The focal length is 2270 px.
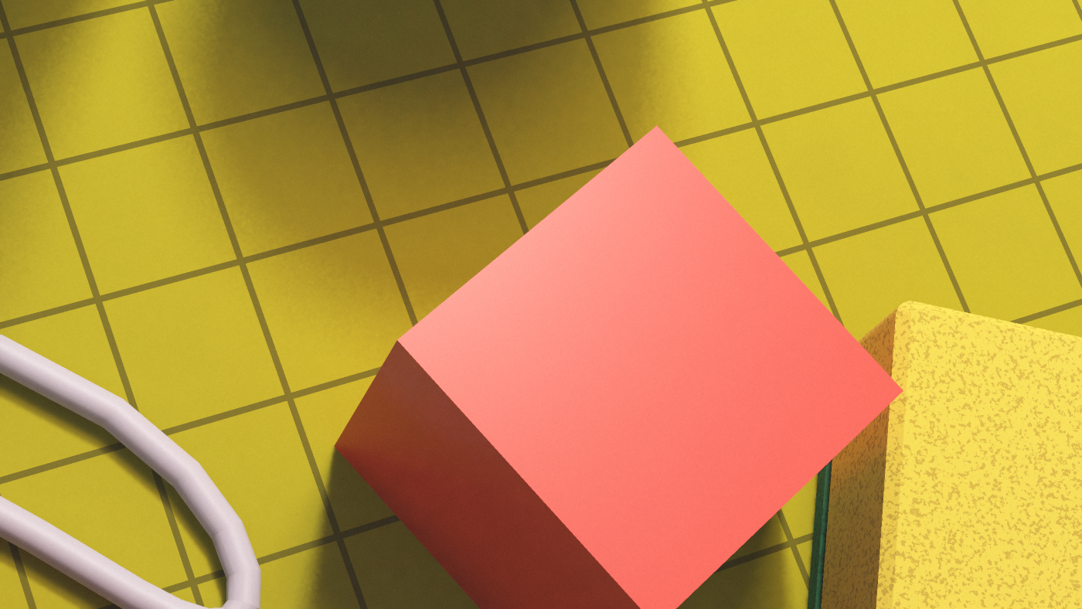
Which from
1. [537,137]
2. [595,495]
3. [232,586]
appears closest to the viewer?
[595,495]

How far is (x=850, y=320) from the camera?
16.60 inches

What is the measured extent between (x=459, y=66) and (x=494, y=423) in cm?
10.4

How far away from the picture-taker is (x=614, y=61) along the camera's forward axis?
428 mm

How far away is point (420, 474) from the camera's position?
0.365 metres

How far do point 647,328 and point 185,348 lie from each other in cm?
8.7

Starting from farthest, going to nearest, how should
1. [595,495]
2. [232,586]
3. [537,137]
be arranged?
1. [537,137]
2. [232,586]
3. [595,495]

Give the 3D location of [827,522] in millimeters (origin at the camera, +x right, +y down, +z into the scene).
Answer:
(51, 39, 400)

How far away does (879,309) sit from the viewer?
0.424 metres

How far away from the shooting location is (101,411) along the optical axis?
1.230 ft

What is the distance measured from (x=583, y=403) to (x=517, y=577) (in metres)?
0.037

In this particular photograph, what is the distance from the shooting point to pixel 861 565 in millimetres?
377

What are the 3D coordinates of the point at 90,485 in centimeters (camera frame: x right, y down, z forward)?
(-7.5, 3.0, 37.6)

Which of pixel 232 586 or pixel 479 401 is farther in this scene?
pixel 232 586

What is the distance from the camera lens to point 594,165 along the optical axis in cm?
41.9

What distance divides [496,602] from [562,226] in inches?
2.68

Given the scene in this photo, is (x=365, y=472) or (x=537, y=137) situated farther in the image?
(x=537, y=137)

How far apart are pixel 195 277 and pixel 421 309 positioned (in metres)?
0.040

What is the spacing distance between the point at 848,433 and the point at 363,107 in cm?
11.5

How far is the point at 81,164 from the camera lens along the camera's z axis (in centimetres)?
39.4

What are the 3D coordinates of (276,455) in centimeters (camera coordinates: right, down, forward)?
(-4.5, 2.6, 38.5)

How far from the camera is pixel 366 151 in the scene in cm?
40.9
